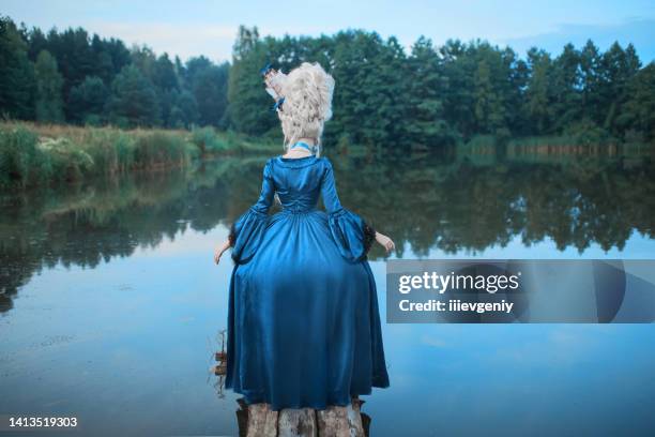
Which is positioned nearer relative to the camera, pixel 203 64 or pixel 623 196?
pixel 623 196

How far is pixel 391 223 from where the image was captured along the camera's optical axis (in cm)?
946

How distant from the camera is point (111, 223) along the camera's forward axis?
9.48 meters

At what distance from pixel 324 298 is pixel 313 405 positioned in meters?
0.46

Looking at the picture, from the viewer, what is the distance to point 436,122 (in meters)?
41.8

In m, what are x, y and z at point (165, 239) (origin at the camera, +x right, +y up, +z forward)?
(-1.98, -0.26, 8.16)

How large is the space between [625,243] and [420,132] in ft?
114

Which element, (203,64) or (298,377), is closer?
(298,377)

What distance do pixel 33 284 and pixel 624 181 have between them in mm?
14267

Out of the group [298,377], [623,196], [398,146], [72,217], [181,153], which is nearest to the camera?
[298,377]

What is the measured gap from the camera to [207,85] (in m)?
64.3

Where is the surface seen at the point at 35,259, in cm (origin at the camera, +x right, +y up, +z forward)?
(-294, -42, 673)

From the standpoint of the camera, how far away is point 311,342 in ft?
8.87

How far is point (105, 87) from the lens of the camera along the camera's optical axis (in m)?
41.9

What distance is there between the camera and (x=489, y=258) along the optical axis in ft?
22.5

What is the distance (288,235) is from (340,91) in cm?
3963

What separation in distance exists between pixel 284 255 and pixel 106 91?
140 ft

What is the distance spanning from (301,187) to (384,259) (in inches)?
160

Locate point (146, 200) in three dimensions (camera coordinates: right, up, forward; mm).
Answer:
(-3332, 324, 12273)

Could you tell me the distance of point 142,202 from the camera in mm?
11930

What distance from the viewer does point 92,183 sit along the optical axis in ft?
51.1

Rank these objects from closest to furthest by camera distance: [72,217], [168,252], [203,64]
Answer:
1. [168,252]
2. [72,217]
3. [203,64]
